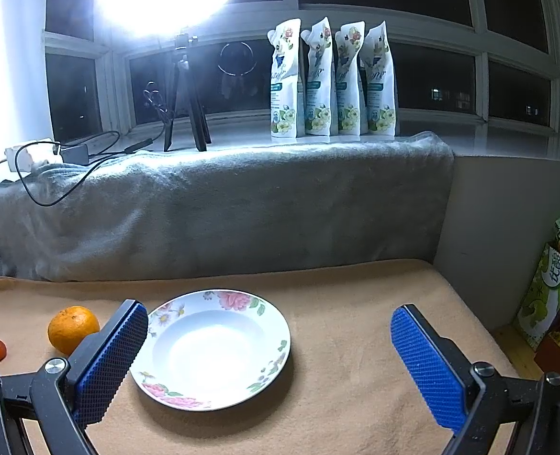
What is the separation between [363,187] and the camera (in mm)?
385

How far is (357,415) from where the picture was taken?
229mm

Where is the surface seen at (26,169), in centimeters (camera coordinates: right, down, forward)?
(-43.0, -9.7, 35.6)

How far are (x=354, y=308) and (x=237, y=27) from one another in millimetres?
1007

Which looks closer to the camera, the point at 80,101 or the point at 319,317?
the point at 319,317

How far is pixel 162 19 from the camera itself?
372mm

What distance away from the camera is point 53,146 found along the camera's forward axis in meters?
0.398

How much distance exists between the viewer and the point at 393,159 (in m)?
0.371

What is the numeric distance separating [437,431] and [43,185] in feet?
1.957

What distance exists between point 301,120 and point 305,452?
19.79 inches

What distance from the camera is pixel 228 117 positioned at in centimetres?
106.7

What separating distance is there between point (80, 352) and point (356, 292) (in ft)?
1.200

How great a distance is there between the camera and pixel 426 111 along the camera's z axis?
107.7 centimetres

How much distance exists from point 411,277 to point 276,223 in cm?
21.8

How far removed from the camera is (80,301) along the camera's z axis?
0.385 meters

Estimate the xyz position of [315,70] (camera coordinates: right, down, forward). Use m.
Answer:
(0.068, -0.291, 0.491)

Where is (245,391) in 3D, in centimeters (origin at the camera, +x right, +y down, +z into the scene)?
(-3.0, 15.2, 24.2)

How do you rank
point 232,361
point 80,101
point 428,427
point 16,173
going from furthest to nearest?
point 80,101, point 16,173, point 232,361, point 428,427

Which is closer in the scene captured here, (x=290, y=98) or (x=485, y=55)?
(x=290, y=98)

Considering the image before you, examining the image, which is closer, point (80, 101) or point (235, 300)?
point (235, 300)

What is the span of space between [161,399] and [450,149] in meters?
0.478

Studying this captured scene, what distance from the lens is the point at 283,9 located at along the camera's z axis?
0.857 m

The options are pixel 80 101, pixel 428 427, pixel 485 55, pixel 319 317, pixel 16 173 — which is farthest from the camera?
pixel 485 55
